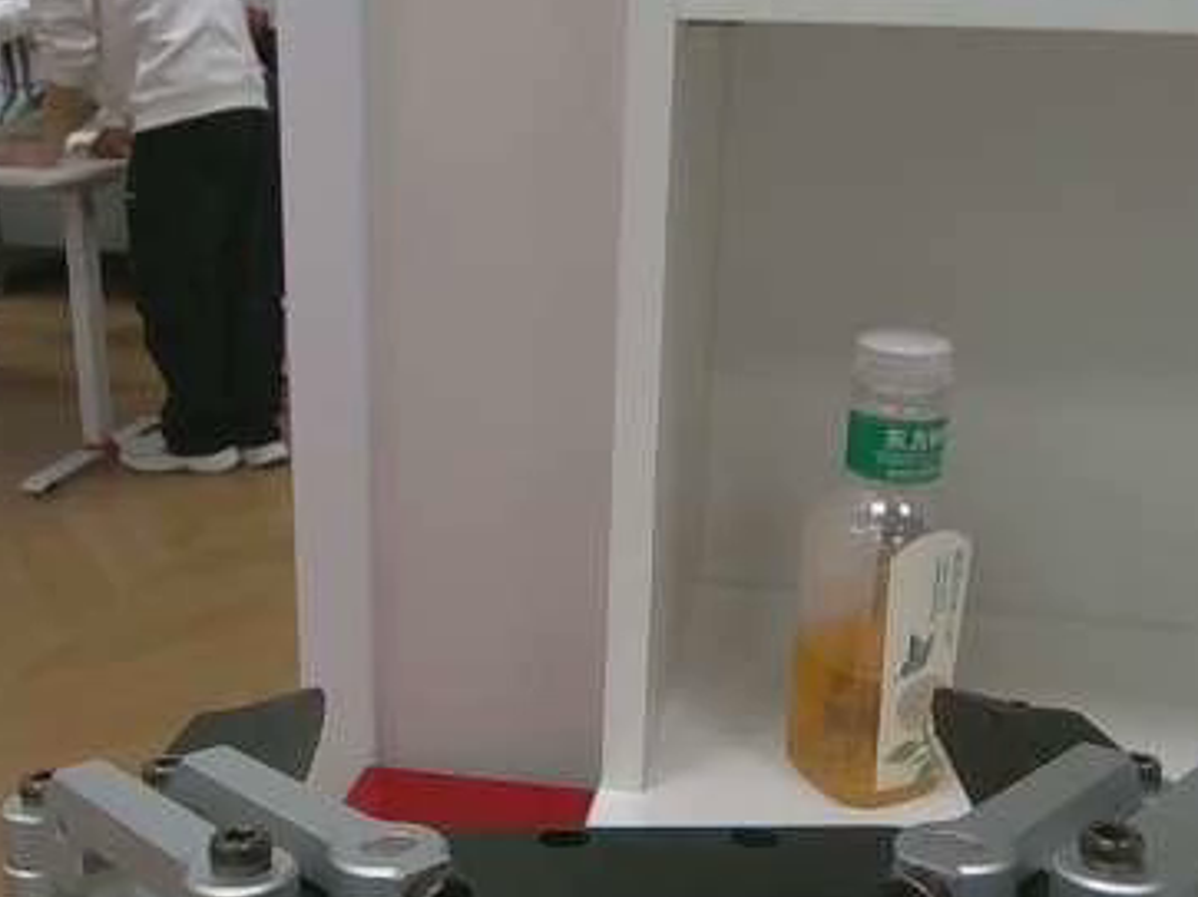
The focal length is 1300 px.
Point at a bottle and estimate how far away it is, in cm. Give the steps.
Location: (885, 577)
Endpoints: (801, 561), (966, 576)
Apparent span = sqrt((966 - 801)**2 + (576 - 561)**2) = 166 px
True span ~ 6.8 cm
Depth = focal length * true span / apparent span = 1300 * 6.8 / 166 = 53.3 cm
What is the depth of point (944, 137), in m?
0.698
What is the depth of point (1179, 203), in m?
0.683
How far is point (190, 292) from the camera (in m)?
2.923
